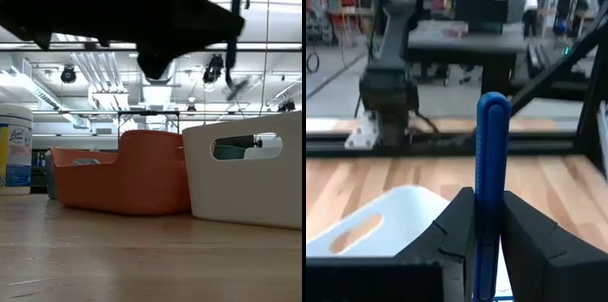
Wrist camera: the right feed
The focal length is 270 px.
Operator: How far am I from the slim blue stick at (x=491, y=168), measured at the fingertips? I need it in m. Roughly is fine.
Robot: 0.02 meters
